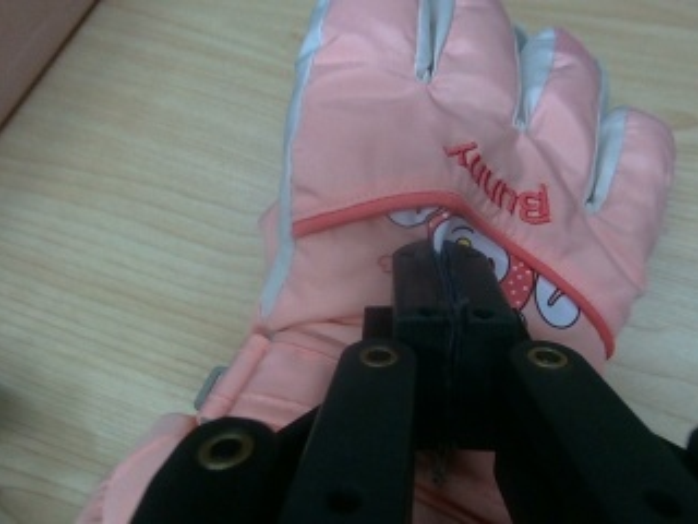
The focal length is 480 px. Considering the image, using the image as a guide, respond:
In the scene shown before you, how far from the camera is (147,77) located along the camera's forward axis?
0.243 metres

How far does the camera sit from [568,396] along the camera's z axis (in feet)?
0.202

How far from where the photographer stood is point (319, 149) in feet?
0.385

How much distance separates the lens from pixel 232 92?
23.1 cm

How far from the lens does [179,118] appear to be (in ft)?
0.754

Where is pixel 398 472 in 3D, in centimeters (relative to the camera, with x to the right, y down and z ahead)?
(0.5, 2.3, 5.1)

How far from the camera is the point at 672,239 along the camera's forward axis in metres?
0.170

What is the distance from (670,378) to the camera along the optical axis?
0.153m

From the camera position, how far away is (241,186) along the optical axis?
0.690 ft

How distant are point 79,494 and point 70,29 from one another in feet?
0.741

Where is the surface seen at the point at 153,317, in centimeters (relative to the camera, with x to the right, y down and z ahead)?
(-7.7, 2.2, 19.4)

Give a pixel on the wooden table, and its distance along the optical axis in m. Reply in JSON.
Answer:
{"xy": [90, 252], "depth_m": 0.210}

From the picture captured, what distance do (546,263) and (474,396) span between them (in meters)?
0.044

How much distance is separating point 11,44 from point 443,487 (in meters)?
0.270

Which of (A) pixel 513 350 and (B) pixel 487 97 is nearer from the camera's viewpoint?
(A) pixel 513 350

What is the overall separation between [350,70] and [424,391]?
0.085m

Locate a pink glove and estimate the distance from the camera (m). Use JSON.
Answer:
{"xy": [450, 121], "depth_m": 0.116}

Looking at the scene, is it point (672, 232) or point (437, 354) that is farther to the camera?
point (672, 232)

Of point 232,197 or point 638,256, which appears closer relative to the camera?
point 638,256
